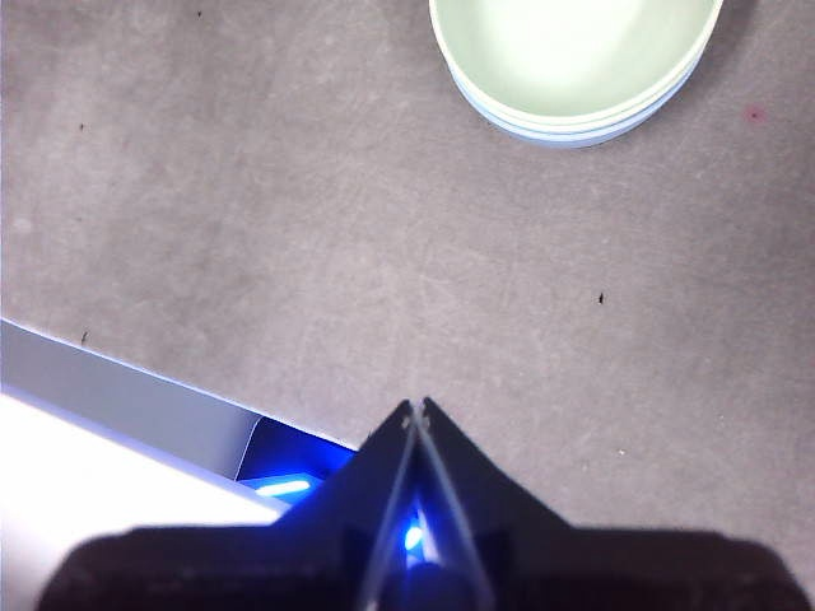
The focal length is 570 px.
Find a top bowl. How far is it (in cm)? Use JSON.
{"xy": [544, 63], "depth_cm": 35.4}
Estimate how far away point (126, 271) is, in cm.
40.4
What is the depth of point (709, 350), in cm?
31.6
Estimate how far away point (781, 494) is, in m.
0.300
